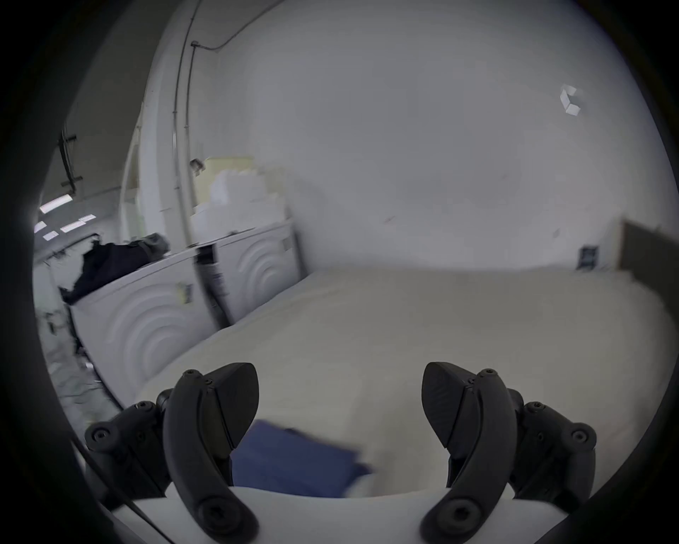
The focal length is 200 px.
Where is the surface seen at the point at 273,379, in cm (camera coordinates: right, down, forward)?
(-16.6, 26.7, 43.7)

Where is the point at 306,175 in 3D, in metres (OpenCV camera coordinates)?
(-0.215, -0.625, 1.188)

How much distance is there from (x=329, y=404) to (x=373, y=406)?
0.299 feet

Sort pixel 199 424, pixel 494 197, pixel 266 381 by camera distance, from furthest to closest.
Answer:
pixel 494 197 → pixel 266 381 → pixel 199 424

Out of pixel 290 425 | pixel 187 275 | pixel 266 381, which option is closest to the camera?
pixel 290 425

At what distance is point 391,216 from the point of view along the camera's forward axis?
1053 mm

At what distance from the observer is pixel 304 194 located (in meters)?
1.245

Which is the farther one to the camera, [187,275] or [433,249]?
[433,249]

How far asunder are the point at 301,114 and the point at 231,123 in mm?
825

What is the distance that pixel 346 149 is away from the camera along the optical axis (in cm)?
101.5

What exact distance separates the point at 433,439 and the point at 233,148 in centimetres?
210.3

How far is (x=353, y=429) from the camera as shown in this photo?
29.6cm

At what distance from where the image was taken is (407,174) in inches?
36.60

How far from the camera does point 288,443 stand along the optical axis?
262mm

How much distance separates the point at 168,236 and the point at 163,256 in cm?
66.5

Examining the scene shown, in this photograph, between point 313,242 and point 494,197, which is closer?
point 494,197

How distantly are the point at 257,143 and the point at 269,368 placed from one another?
60.76 inches

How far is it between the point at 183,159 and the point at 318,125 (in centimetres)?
119.1

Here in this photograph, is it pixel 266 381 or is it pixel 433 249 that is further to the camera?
pixel 433 249

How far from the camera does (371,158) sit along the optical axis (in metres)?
0.978

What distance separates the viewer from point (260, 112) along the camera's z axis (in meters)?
1.139

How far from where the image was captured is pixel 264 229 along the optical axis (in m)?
1.023

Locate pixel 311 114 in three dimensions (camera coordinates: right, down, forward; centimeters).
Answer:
(-18.0, -99.8, 100.6)
